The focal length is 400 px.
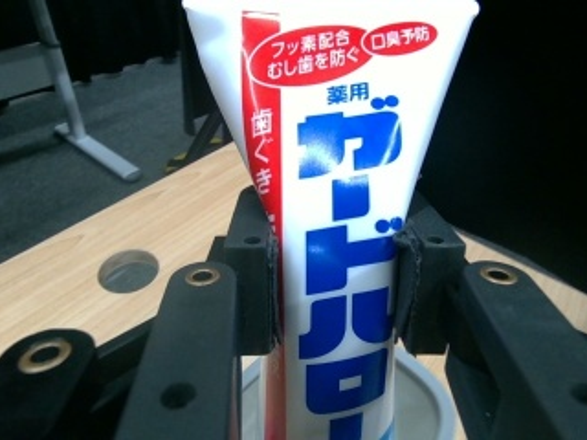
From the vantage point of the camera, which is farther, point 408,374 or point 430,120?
point 408,374

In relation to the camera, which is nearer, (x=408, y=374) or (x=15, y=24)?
(x=408, y=374)

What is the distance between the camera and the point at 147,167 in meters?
1.511

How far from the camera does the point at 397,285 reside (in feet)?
0.295

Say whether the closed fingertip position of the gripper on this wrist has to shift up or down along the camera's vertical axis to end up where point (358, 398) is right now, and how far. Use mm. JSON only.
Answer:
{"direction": "down", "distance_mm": 41}

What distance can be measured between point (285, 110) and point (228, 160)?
413mm

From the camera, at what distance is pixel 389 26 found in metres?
0.075

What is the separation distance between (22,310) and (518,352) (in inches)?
13.76

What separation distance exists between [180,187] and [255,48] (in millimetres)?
379

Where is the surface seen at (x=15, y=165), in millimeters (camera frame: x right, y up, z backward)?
(-1014, 197, -1452)

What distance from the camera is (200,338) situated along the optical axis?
5.9 centimetres

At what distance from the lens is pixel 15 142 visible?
1.563 m

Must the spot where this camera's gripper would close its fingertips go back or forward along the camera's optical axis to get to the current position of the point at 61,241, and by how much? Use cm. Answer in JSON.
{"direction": "forward", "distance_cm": 25.1}

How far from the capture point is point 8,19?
5.324 ft

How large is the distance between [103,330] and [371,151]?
28.6 cm

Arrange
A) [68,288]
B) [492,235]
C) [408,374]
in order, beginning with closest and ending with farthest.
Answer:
[408,374] < [68,288] < [492,235]

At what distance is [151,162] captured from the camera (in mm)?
1541

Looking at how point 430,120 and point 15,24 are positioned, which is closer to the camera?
point 430,120

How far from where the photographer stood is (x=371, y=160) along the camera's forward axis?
0.082 metres

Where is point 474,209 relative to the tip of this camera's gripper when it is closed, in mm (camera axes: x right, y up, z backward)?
(207, 14, -365)

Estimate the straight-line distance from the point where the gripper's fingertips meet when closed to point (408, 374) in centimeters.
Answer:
10.5

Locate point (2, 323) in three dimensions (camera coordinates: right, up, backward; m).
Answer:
(-0.216, -0.077, -0.296)

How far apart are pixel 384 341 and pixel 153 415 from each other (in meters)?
0.060

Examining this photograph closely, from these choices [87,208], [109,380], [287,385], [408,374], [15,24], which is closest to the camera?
[109,380]

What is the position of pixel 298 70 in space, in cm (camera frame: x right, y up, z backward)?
(0.1, 2.9, -7.6)

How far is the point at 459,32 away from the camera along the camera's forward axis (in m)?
0.078

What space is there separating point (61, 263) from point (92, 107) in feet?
5.735
